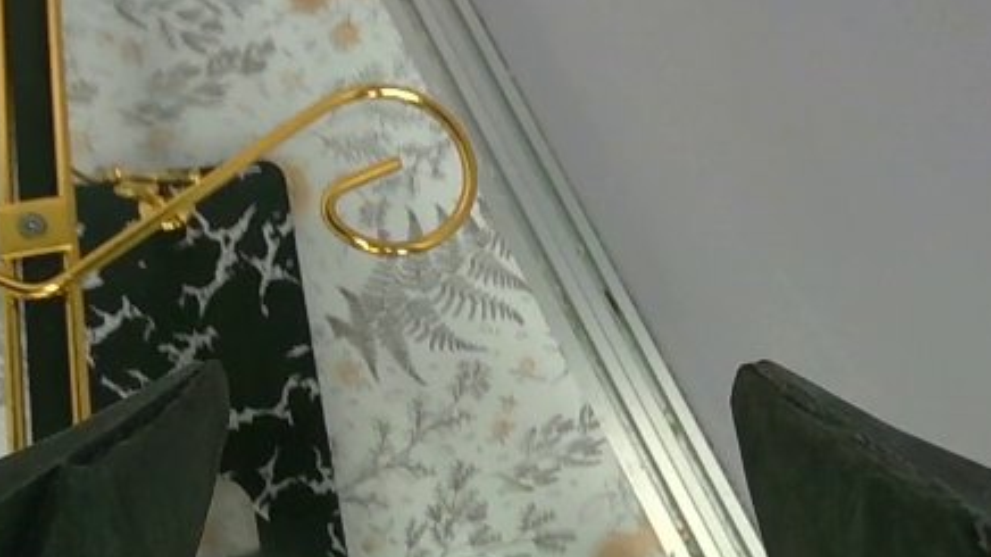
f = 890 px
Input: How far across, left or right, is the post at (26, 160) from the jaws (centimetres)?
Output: left by 13
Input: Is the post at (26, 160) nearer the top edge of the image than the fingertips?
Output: Yes.
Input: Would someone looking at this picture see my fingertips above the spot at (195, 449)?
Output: Yes.
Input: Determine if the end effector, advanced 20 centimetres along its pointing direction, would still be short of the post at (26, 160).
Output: No.
